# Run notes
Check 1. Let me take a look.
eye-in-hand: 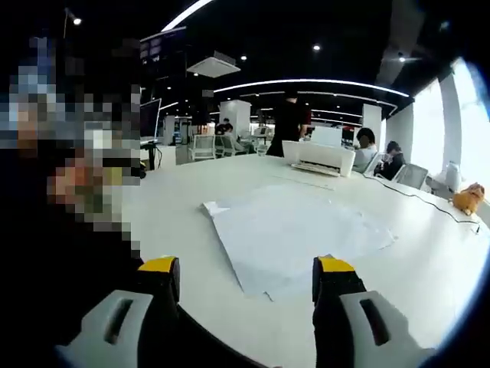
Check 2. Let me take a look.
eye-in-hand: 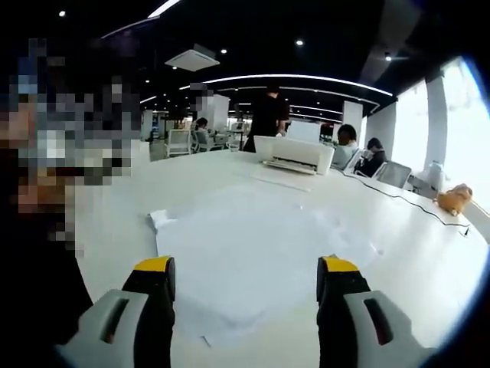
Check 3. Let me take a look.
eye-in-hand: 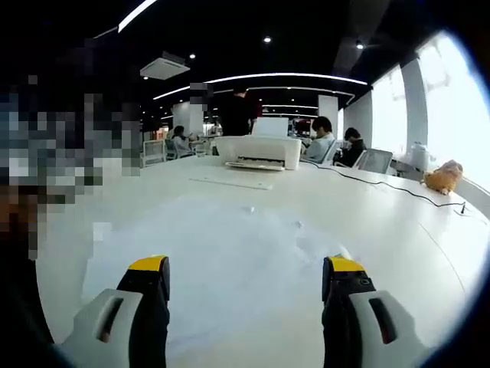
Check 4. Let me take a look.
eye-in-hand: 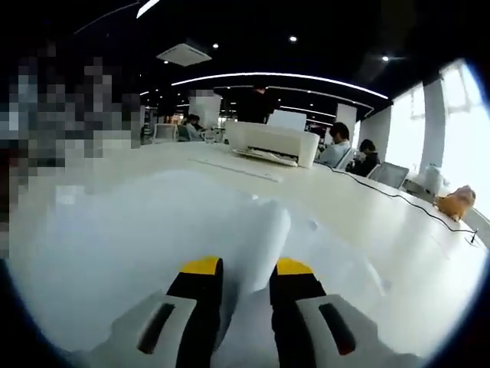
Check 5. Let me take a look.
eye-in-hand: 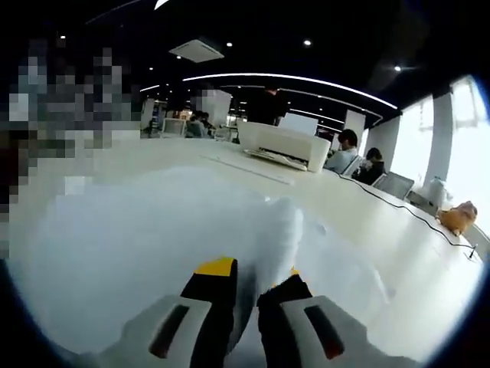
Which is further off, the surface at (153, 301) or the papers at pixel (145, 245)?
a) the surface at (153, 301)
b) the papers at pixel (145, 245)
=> b
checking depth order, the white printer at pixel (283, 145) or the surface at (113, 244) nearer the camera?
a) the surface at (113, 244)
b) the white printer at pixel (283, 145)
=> a
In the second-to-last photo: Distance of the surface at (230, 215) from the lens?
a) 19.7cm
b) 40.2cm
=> a
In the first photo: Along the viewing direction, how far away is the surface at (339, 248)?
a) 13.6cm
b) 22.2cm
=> b
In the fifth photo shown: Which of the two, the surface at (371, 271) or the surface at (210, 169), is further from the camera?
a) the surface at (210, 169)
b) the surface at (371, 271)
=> a
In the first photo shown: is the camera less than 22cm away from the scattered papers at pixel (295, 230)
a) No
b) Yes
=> a
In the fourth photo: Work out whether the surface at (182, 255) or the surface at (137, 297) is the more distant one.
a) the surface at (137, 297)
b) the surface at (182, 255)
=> b
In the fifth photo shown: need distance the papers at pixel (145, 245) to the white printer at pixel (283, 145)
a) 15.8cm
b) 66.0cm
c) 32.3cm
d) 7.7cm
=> b
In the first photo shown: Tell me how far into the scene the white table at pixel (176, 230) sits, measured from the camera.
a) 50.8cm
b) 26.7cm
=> b
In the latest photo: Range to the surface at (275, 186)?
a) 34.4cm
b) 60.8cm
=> a
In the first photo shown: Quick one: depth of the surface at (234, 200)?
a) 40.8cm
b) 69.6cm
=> a
